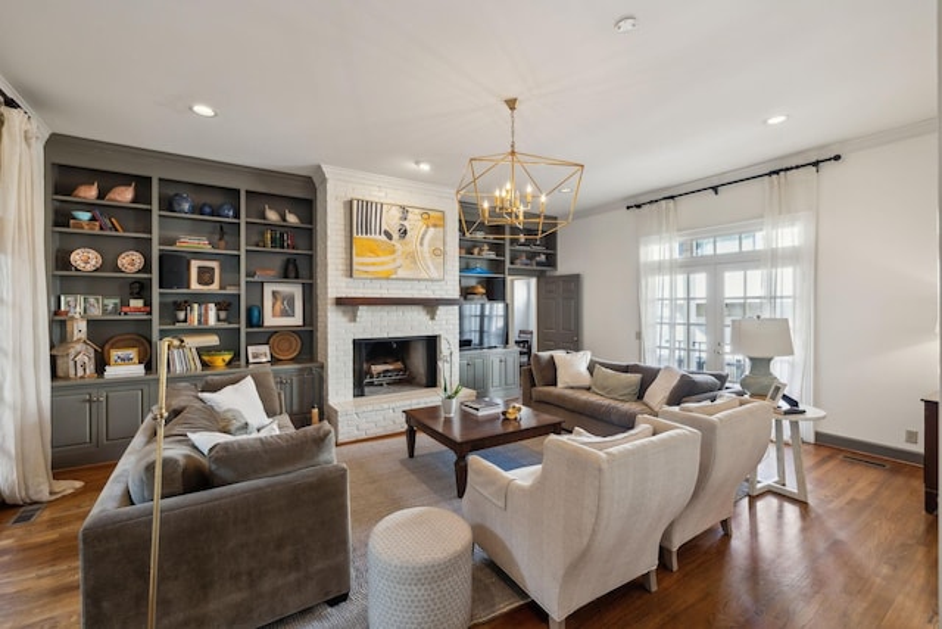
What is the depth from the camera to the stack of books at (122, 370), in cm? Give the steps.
Edges: (103, 372), (145, 370)
True size across the line of sight: about 38.5 cm
Size in the image = sqrt((145 - 103)^2 + (372 - 370)^2) = 42 px
Focal length: about 410 px
Depth = focal length * true size / size in the image = 410 * 38.5 / 42 = 375.8 cm
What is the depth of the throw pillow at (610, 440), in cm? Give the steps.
Edges: (566, 437), (653, 433)
True size across the line of sight: about 38.6 cm
Size in the image = sqrt((653 - 566)^2 + (437 - 433)^2) = 87 px
Depth = focal length * true size / size in the image = 410 * 38.6 / 87 = 181.9 cm
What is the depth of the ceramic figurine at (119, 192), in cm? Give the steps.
Edges: (105, 194), (135, 194)
True size across the line of sight: about 28.5 cm
Size in the image = 135 - 105 = 30 px
Depth = focal length * true size / size in the image = 410 * 28.5 / 30 = 389.5 cm
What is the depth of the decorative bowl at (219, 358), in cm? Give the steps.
Edges: (200, 357), (233, 357)
True size across the line of sight: about 35.2 cm
Size in the image = 233 - 200 = 33 px
Depth = focal length * true size / size in the image = 410 * 35.2 / 33 = 437.3 cm
